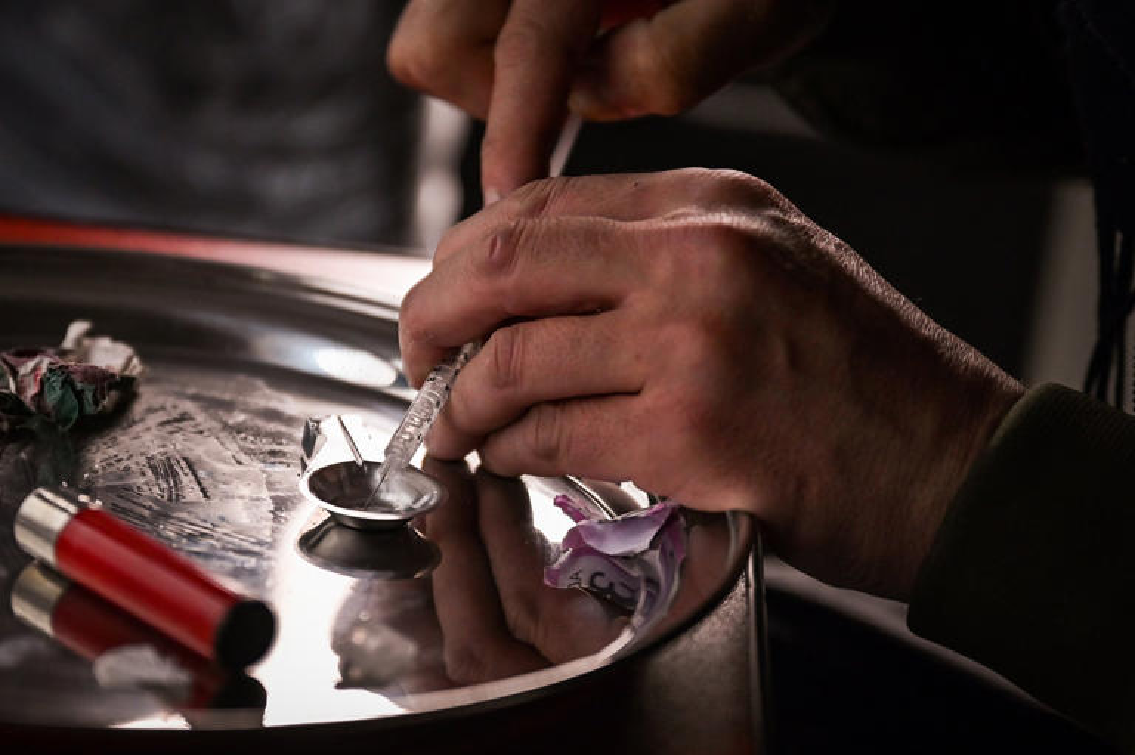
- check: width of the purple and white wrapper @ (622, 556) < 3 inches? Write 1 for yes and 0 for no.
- 1
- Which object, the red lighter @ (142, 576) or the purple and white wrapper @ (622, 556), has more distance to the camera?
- The farther one is the purple and white wrapper.
